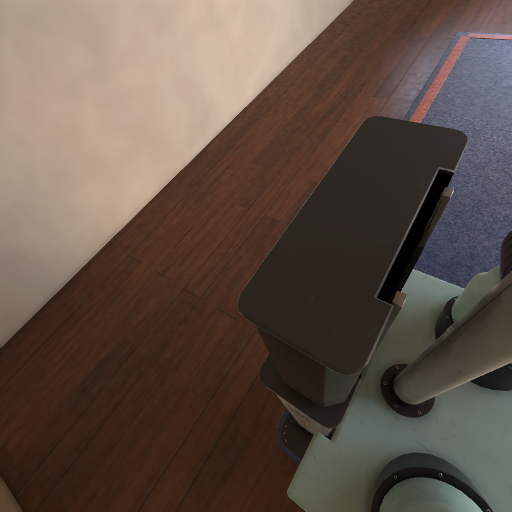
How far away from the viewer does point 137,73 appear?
5.810 ft

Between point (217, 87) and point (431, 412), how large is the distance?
253.3 centimetres

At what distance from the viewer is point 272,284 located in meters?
0.216

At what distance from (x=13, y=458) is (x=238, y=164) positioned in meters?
2.157

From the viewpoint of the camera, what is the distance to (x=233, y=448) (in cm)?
124.1

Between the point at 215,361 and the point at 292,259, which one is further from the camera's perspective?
the point at 215,361

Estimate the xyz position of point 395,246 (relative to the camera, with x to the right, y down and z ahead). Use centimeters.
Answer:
(10.3, -0.7, 21.5)

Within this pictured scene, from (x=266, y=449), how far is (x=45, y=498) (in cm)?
99.3

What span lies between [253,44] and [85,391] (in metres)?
2.834

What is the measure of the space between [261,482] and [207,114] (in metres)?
2.422

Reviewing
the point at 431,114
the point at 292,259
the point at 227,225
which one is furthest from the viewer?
the point at 431,114

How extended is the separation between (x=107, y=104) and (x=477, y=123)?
2.437m

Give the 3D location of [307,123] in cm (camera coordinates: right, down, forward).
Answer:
(42.7, -109.9, 240.5)

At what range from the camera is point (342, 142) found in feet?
7.209

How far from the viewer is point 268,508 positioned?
3.653 feet

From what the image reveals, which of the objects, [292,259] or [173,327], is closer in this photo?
[292,259]

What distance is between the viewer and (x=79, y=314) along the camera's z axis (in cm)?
176.1

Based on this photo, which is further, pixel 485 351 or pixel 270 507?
pixel 270 507

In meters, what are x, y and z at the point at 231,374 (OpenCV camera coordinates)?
(-0.119, 0.577, 1.410)

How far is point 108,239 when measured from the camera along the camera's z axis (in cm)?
205.1

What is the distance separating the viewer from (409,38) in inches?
112.99

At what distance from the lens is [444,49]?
2.650m

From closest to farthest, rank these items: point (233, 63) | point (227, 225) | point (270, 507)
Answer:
point (270, 507) → point (227, 225) → point (233, 63)
